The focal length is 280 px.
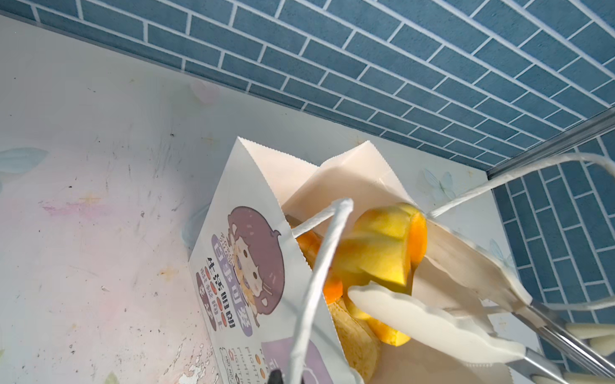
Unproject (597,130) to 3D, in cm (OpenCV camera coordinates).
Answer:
(67.4, -13.0, 73.8)

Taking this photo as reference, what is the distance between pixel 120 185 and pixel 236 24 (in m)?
0.30

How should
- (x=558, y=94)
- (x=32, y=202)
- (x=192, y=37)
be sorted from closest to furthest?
(x=32, y=202)
(x=192, y=37)
(x=558, y=94)

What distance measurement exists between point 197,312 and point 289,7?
443 mm

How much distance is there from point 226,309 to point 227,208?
0.356 ft

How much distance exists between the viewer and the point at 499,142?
81.3 cm

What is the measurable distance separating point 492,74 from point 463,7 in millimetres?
180

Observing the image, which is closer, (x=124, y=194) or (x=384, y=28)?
(x=124, y=194)

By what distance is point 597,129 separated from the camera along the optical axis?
0.74 meters

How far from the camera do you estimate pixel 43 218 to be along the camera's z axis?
0.32m

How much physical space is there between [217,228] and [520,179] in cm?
91.5

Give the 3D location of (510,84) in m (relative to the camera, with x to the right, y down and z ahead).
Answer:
(0.415, -0.203, 0.641)

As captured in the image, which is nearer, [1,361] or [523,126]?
[1,361]

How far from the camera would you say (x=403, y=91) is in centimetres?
62.8

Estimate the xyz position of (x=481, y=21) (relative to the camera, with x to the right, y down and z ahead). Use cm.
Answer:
(28.1, -26.0, 51.5)

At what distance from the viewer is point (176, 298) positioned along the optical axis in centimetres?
35.5

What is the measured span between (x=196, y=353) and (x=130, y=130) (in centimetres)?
32.0

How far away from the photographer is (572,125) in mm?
778

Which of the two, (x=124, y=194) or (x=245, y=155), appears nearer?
(x=245, y=155)

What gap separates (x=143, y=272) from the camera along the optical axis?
34.7cm

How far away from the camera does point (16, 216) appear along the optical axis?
1.009ft

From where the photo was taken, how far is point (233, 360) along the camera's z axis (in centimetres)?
26.3

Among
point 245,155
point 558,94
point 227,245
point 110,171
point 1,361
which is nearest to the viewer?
point 245,155
